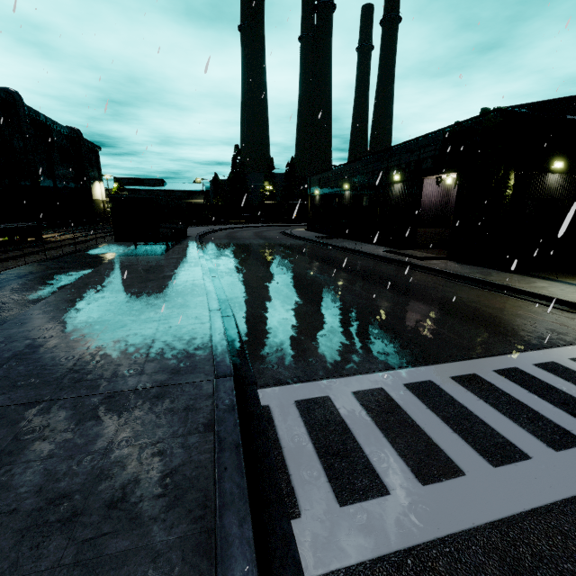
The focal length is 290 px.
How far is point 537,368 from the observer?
236 inches

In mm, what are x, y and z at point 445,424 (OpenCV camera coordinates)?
(2402, 2073, 4379)

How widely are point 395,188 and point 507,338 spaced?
18343 millimetres

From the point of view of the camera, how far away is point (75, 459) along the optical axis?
3377 mm

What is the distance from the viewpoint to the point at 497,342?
7164 mm

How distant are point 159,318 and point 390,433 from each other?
20.6ft

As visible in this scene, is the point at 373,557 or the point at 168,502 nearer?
the point at 373,557

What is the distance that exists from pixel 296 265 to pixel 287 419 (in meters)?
13.0

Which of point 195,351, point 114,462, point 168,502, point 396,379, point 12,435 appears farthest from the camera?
point 195,351

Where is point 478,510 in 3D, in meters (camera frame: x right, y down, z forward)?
(2.06, 2.41, 3.11)

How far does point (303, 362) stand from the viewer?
6121 millimetres

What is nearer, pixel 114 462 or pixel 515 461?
pixel 114 462

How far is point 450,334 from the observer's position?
761 centimetres

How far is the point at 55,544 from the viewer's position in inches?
99.3

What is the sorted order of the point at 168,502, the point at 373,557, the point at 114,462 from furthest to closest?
the point at 114,462, the point at 168,502, the point at 373,557

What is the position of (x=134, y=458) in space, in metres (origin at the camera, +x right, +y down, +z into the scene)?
(-1.81, 2.01, 3.40)

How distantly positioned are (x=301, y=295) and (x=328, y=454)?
7.43 metres

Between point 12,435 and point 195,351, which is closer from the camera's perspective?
point 12,435

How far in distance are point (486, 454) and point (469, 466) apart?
388 millimetres

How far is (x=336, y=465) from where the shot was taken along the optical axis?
3.64 metres

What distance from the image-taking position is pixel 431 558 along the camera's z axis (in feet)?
8.78

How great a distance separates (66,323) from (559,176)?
24.1 meters

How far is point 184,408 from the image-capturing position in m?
4.27
